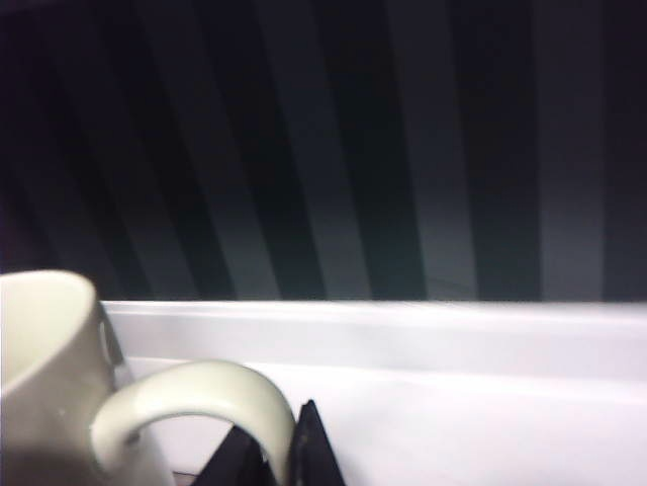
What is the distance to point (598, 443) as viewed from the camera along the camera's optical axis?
0.288 meters

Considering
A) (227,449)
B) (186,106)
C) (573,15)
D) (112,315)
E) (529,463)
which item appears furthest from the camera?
(112,315)

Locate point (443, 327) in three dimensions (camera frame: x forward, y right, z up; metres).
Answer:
(0.334, 0.083, -0.062)

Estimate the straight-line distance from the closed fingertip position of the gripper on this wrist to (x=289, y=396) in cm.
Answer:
28.4

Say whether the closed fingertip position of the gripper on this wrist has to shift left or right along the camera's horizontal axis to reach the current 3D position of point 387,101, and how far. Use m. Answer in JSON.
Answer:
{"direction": "right", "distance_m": 0.046}

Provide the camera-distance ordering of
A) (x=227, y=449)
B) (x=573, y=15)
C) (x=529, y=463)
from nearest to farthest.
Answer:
(x=227, y=449)
(x=573, y=15)
(x=529, y=463)

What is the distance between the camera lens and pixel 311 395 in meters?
0.364

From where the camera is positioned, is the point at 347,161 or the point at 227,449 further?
the point at 347,161

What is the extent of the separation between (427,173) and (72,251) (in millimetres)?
311

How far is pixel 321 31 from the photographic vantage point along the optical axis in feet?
0.922

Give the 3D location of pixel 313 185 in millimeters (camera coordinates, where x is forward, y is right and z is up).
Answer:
(325, -11, 39)

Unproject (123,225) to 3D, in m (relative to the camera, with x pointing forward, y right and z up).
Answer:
(0.381, -0.170, 0.013)

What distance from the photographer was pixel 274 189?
0.334m

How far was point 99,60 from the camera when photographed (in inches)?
12.81

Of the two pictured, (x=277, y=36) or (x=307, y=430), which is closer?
(x=307, y=430)

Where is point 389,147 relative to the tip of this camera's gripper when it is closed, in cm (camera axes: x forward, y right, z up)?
(20.5, 4.8, 9.9)

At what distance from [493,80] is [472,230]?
96 millimetres

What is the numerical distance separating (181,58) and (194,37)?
17mm

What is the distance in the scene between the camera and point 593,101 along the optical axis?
26.3cm

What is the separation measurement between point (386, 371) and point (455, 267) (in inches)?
4.02

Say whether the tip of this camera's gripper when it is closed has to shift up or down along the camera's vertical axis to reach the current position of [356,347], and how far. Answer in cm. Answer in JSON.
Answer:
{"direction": "down", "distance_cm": 4.7}

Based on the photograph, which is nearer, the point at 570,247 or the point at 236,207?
the point at 570,247

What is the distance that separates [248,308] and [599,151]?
27.8 centimetres

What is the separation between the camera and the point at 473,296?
333 mm

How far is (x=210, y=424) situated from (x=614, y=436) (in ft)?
0.912

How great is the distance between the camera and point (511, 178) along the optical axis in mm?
291

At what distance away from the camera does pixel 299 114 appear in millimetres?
306
